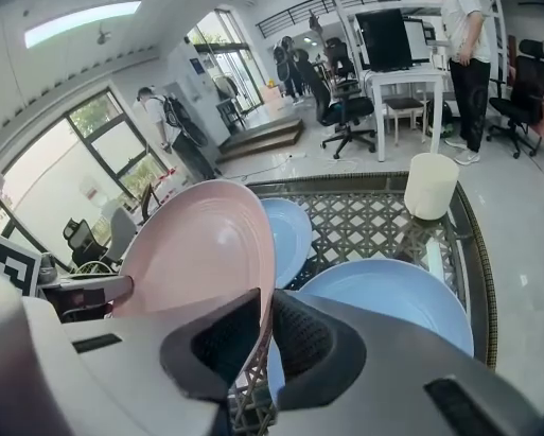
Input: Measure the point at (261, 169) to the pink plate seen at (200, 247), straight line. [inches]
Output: 82.1
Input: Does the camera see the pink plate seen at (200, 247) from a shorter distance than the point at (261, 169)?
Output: yes
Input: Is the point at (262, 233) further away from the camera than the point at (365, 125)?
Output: no
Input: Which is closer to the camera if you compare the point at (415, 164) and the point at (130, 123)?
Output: point at (415, 164)
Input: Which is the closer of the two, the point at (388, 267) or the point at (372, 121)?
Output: point at (388, 267)
